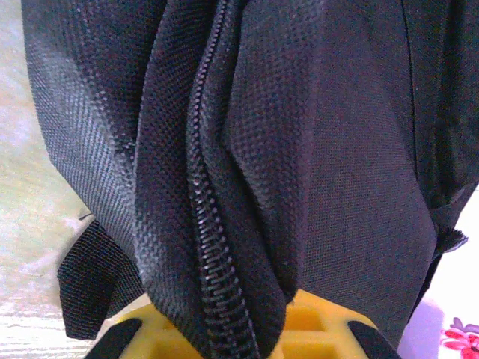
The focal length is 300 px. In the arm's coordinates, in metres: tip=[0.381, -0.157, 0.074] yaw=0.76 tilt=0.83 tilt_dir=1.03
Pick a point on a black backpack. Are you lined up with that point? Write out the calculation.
Black backpack: pixel (258, 149)
Going straight down, the gripper lands at: (151, 216)
Offset right in the picture ~ -0.015 m, ignoring height (the point only appears right of the landing spot because of the viewpoint)
Offset up in the picture ~ 0.045 m
Picture right, in the arm's axes = (cos(yaw), sin(yaw)) = (cos(0.76), sin(0.76)) = (0.725, 0.689)
Picture up, in the arm's axes = (-sin(yaw), cos(yaw)) = (-0.689, 0.725)
Move = offset right * picture right + offset up * picture up = -0.015 * (0.725, 0.689) + 0.045 * (-0.689, 0.725) = (-0.042, 0.022) m
Goal = tip + move = (0.381, -0.157) + (-0.042, 0.022) = (0.339, -0.135) m
Distance to move = sqrt((-0.042)**2 + 0.022**2) = 0.047 m
Lined up (within 0.02 m)? 0.047 >= 0.02, so no
